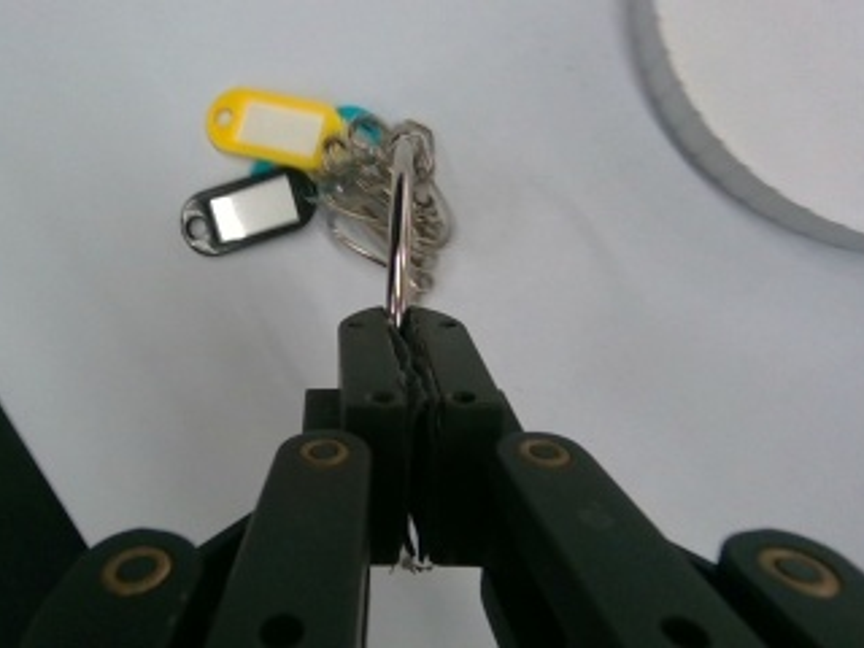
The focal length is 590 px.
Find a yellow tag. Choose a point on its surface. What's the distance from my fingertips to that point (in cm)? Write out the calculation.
Where the fingertips would meet: at (393, 357), depth: about 11.2 cm
Yellow tag: at (271, 128), depth: about 19.0 cm
Forward = object depth - fingertip depth = 19.0 - 11.2 = 7.8 cm
Right of the fingertips: about -3.3 cm
Down from the fingertips: about -7.0 cm
Total distance = sqrt(forward^2 + right^2 + down^2) = sqrt(7.8^2 + (-3.3)^2 + (-7.0)^2) = 11.0 cm
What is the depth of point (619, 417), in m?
0.184
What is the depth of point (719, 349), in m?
0.180
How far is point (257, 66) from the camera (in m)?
0.196
